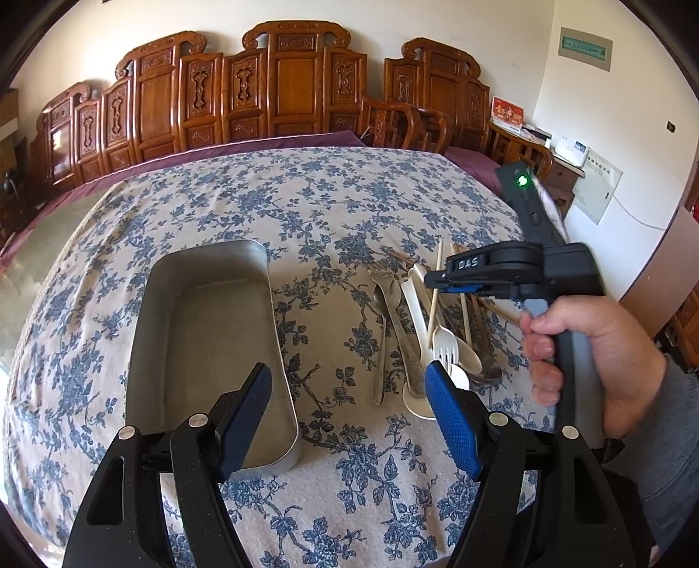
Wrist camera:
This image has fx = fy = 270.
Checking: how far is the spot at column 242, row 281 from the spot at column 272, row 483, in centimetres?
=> 20.8 cm
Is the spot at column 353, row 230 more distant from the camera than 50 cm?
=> no
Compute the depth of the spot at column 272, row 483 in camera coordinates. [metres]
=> 0.156 m
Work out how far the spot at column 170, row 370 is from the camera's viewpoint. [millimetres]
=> 203 mm
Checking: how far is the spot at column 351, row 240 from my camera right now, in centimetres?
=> 35.8 cm
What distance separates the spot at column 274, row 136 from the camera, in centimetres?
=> 110.0 cm
